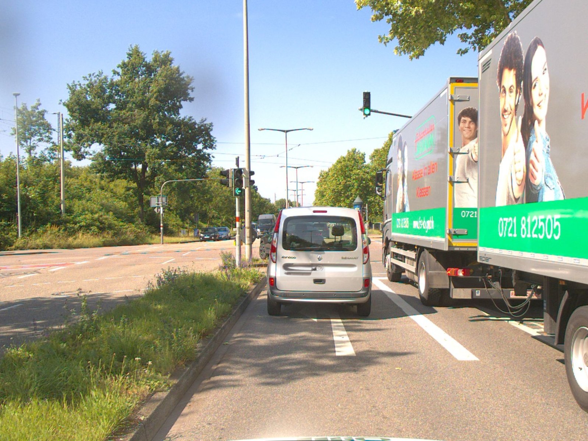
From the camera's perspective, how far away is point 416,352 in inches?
281

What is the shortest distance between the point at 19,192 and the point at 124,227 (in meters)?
10.7

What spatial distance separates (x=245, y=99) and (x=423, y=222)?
38.1 ft

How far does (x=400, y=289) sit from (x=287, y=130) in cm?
4452

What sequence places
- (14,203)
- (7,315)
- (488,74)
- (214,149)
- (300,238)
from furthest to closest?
(214,149) > (14,203) > (7,315) > (300,238) > (488,74)

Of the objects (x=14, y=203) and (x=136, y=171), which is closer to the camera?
(x=14, y=203)

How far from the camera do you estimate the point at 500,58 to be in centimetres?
702

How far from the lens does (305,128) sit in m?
58.1

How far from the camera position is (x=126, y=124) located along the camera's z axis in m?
72.3

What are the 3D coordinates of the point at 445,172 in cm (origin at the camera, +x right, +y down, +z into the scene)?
(236, -71, 917)

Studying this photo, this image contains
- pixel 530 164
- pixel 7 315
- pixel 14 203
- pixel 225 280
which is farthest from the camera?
pixel 14 203

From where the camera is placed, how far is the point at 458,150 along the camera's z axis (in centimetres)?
916

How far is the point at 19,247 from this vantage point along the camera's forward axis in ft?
133

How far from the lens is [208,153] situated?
74.6m

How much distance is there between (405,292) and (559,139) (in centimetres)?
831

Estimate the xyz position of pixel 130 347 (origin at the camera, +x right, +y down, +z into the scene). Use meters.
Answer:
(-1.60, 1.18, 5.85)

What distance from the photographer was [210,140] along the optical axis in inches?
2850

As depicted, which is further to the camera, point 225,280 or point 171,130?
point 171,130

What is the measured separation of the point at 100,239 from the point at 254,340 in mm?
41135

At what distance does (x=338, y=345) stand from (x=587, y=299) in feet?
10.5

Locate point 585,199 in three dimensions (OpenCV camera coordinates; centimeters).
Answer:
(240, -17, 482)

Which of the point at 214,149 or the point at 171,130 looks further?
the point at 214,149

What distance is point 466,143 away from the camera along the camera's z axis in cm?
920
